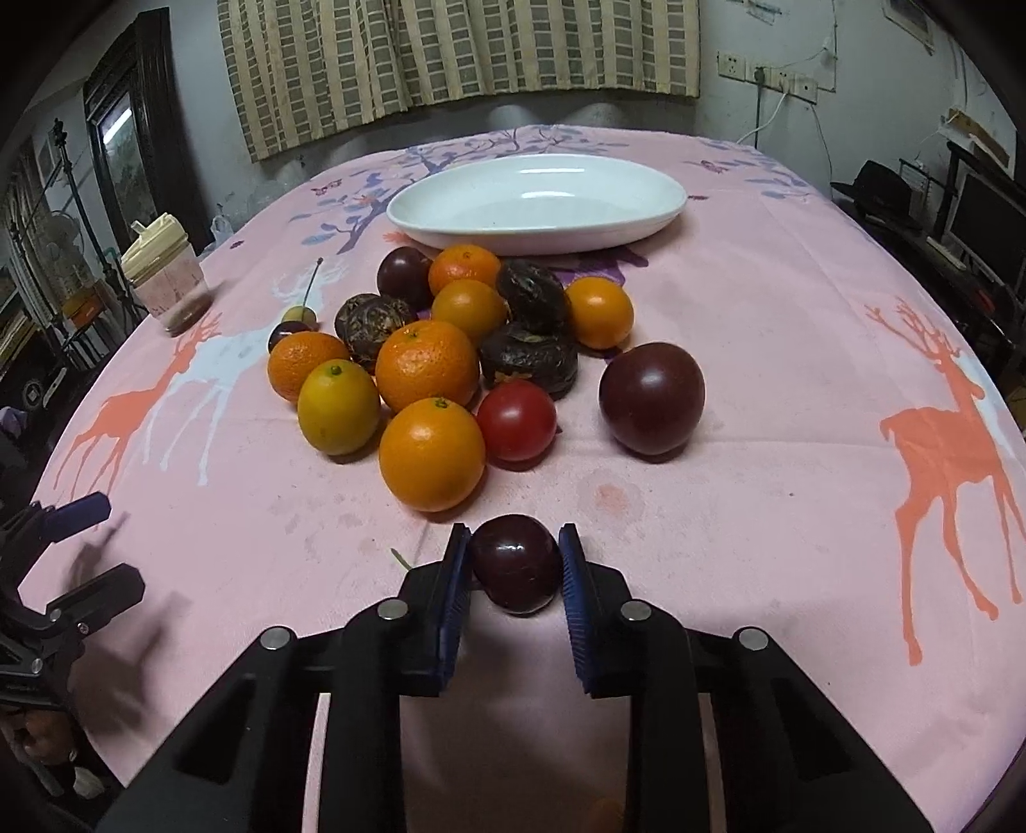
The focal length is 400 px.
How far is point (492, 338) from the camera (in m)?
0.167
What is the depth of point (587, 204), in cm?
31.4
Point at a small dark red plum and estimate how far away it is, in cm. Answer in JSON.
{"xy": [513, 564], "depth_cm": 10.5}
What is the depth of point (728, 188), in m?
0.344
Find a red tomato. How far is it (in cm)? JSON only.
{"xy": [516, 419], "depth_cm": 13.8}
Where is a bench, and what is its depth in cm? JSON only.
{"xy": [738, 513], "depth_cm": 12.3}
